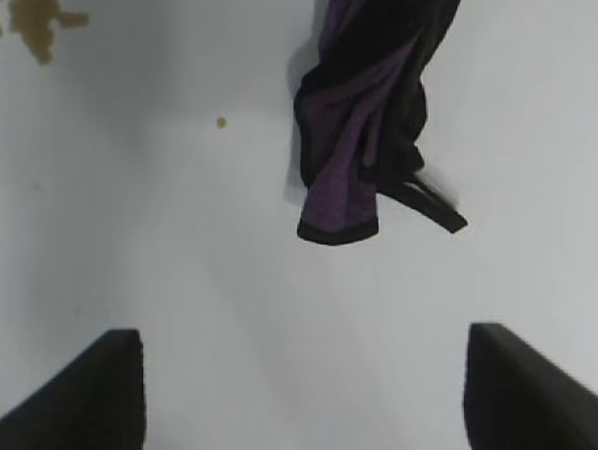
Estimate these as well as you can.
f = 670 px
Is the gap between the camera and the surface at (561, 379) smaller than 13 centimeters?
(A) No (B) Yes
(B)
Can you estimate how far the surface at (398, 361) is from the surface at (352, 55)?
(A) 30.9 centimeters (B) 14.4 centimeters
(B)
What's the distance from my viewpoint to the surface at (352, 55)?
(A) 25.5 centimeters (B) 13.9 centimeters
(A)
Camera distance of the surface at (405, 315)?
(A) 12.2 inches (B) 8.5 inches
(A)
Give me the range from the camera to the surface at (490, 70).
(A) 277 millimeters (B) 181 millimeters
(A)
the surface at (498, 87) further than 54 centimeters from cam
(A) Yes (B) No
(B)
